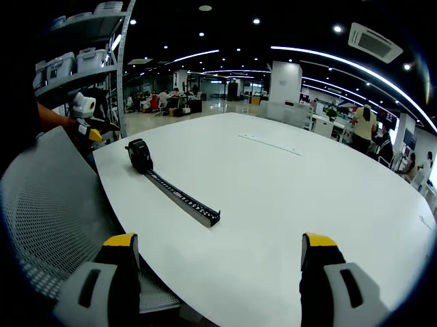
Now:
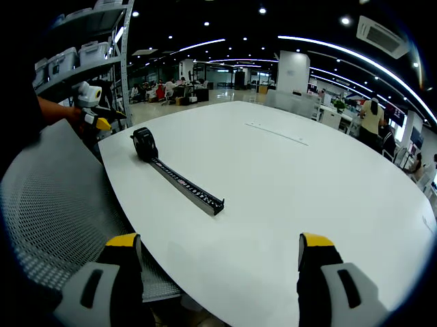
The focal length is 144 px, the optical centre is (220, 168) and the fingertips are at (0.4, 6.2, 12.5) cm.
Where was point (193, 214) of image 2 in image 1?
[189, 225]
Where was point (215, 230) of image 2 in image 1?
[212, 241]
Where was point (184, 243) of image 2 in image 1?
[181, 254]
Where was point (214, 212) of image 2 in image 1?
[210, 223]
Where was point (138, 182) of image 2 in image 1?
[134, 193]
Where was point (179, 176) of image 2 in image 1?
[175, 188]
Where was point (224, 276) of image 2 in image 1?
[222, 285]
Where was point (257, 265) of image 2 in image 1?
[255, 273]
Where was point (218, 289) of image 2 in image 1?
[217, 297]
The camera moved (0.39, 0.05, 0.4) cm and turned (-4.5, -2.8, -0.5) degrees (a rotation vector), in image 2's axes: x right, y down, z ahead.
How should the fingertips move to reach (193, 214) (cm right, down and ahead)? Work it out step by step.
Match in image 1: (189, 225)
Lens distortion: small
Corrected for the turn = (189, 225) rotated by (4.5, 2.8, 0.5) degrees = (197, 212)
Parallax in x = 197 - 193 = 4 px, too small to triangulate
Depth ≈ 23.6 cm
Right of the camera ≈ -4.6 cm
Down from the camera ≈ 7.8 cm
Offset = (right, down, depth) - fingertips = (-4.6, 7.8, 23.6) - (0.4, 6.2, 12.5) = (-5.0, 1.6, 11.1) cm
Is that point where the fingertips would close? no
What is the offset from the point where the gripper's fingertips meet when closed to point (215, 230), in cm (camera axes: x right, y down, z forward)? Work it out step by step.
Match in image 1: (212, 241)
Lens distortion: small
Corrected for the turn = (212, 241) rotated by (4.5, 2.8, 0.5) degrees = (219, 227)
Parallax in x = 219 - 215 = 4 px, too small to triangulate
Depth ≈ 21.1 cm
Right of the camera ≈ -0.8 cm
Down from the camera ≈ 9.7 cm
Offset = (right, down, depth) - fingertips = (-0.8, 9.7, 21.1) - (0.4, 6.2, 12.5) = (-1.2, 3.5, 8.6) cm
Is that point where the fingertips would close? no
